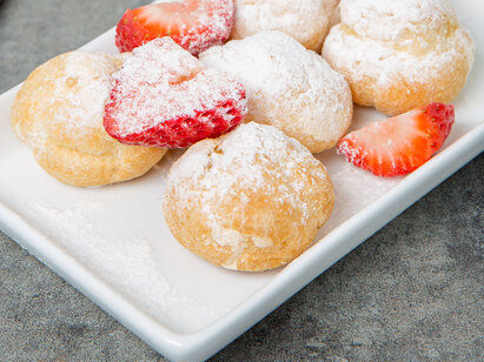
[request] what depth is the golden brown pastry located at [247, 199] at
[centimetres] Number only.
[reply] 40.6
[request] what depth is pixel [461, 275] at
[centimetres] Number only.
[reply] 43.9
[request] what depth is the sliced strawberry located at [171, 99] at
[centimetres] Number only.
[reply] 42.0
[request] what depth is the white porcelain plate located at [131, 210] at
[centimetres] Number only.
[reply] 43.9
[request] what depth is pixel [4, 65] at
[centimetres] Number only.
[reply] 52.6
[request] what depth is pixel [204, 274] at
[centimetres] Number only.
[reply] 42.0
